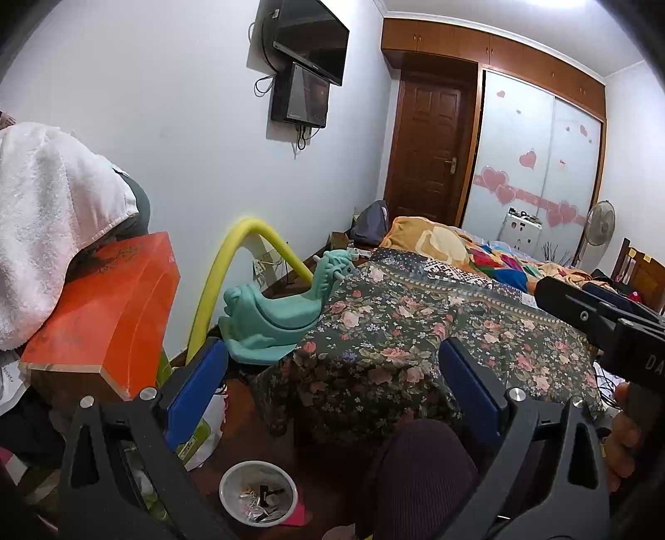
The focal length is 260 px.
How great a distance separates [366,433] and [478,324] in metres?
0.427

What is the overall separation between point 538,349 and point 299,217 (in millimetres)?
1383

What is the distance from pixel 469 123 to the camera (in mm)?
2306

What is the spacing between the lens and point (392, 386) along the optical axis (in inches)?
17.46

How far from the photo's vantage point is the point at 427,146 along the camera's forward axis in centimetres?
265.6

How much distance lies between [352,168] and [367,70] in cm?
95.7

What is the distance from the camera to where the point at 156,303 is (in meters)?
0.269

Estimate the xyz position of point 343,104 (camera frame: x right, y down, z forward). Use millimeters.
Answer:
(77, -1187, 1577)

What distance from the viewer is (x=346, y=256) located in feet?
3.556

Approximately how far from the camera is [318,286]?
3.560 ft

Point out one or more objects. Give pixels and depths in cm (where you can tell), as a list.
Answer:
- round white bin [258,492]
- orange box [108,316]
- teal rocking toy [283,312]: 100.1 cm
- white towel [46,216]
- dark floral cover [437,328]: 56.2 cm

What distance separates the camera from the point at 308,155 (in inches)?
54.73

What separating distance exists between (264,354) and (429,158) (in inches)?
110.51

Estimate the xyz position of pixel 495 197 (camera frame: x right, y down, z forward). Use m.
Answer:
(1.545, -0.669, 2.009)

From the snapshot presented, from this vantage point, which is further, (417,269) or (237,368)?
(237,368)

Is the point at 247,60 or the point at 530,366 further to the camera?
the point at 247,60

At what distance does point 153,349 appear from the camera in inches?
9.06

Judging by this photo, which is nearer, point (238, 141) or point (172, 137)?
point (172, 137)
